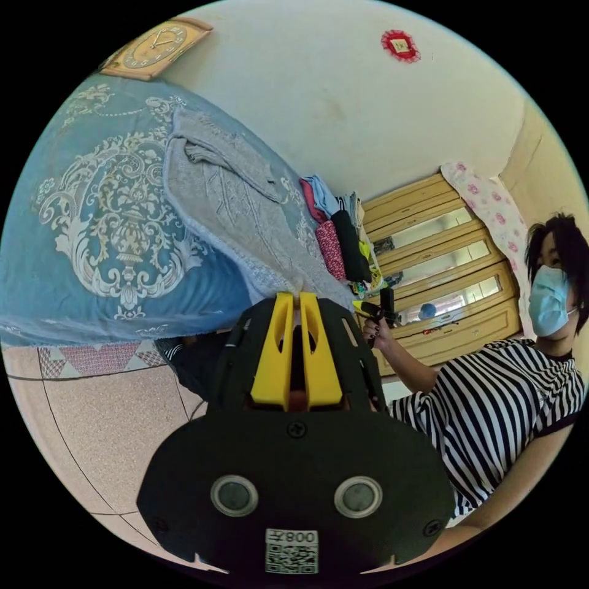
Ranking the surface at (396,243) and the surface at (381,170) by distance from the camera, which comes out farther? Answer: the surface at (396,243)
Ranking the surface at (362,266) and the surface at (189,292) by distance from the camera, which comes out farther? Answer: the surface at (362,266)
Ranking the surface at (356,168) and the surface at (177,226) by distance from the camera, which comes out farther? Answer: the surface at (356,168)
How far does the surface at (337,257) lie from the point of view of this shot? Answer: 100.1cm
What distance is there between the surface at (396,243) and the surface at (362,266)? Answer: 110.8cm
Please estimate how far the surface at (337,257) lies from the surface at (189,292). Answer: 86.7cm
